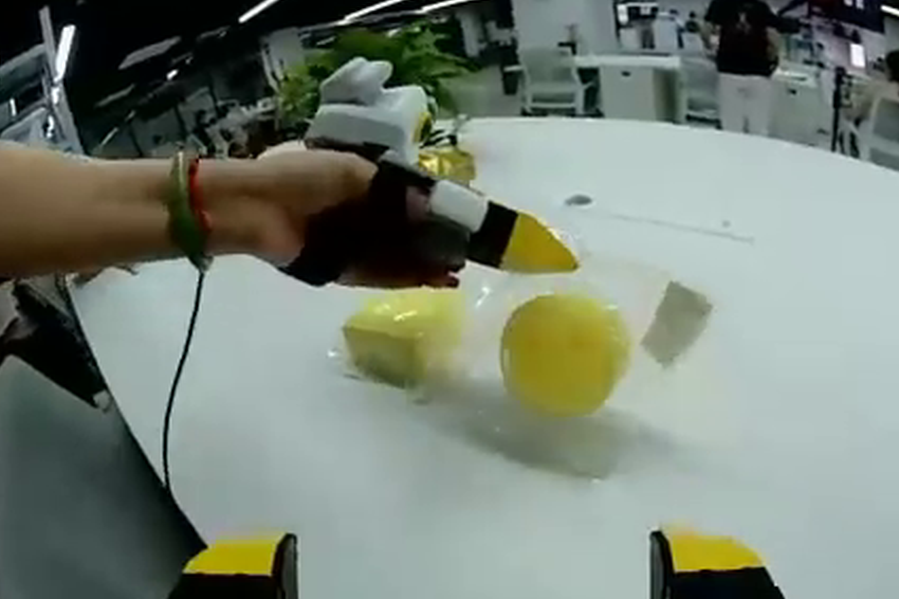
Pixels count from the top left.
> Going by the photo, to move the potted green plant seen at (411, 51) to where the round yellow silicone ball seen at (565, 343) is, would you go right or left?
right
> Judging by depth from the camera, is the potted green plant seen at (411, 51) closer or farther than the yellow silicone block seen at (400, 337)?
farther
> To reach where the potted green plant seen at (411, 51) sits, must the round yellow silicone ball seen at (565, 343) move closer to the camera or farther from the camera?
farther
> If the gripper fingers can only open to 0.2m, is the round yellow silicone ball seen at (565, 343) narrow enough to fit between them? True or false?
true
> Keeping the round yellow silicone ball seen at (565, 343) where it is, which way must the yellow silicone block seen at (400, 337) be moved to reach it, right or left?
right
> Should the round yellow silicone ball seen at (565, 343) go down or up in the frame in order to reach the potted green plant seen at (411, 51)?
up
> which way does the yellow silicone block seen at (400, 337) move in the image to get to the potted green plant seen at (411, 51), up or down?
up
